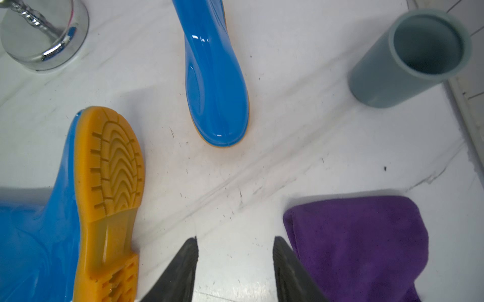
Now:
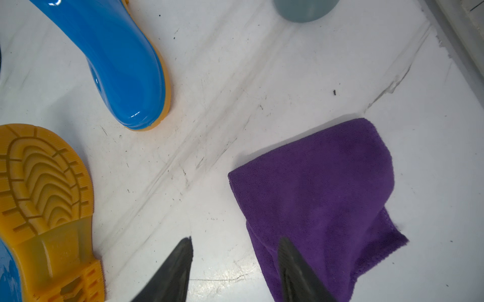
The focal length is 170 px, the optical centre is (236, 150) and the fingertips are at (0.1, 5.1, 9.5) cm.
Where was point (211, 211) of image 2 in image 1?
[258, 237]
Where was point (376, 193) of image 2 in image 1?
[415, 264]
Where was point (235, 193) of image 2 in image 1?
[290, 228]
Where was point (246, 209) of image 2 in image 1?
[302, 247]
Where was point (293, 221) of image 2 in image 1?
[344, 269]
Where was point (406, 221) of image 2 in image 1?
[429, 294]
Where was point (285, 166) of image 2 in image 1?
[339, 218]
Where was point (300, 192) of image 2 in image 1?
[351, 245]
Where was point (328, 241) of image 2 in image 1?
[372, 296]
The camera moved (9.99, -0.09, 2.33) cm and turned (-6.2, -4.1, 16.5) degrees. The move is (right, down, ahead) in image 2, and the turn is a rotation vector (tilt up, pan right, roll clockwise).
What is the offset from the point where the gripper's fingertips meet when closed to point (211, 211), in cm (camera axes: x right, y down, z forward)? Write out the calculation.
Same point in image 1: (258, 237)
Lens distortion: small
With the camera's turn undone = (258, 237) rotated by (6.2, 4.1, -16.5) degrees = (290, 205)
Disparity in x = 290 - 211 = 79 px
Pixels from centre = 290 - 236 = 54 px
Depth = (focal length * move right - pixels from centre * move ahead) / disparity = (170 * 9.99 - 54 * 2.33) / 79 = (1698.3 - 125.82) / 79 = 1572.48 / 79 = 19.9 cm
Right of the camera ~ -2.9 cm
Down from the camera ~ 6.6 cm
Offset = (right, down, depth) - fingertips = (-2.9, 6.6, 19.9) - (0.1, 5.1, 9.5) = (-3.0, 1.5, 10.4) cm
Between the fingers? no
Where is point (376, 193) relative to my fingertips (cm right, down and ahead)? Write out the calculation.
Same point in image 1: (415, 264)
Lens distortion: small
With the camera's turn undone = (415, 264) rotated by (6.2, 4.1, -16.5) degrees = (457, 190)
Disparity in x = 457 - 376 = 81 px
Pixels from centre = 457 - 236 = 221 px
Depth = (focal length * move right - pixels from centre * move ahead) / disparity = (170 * 9.99 - 221 * 2.33) / 81 = (1698.3 - 514.93) / 81 = 1183.37 / 81 = 14.6 cm
Right of the camera ~ 12.1 cm
Down from the camera ~ 3.4 cm
Offset = (right, down, depth) - fingertips = (12.1, 3.4, 14.6) - (0.1, 5.1, 9.5) = (12.0, -1.7, 5.1) cm
Between the fingers? no
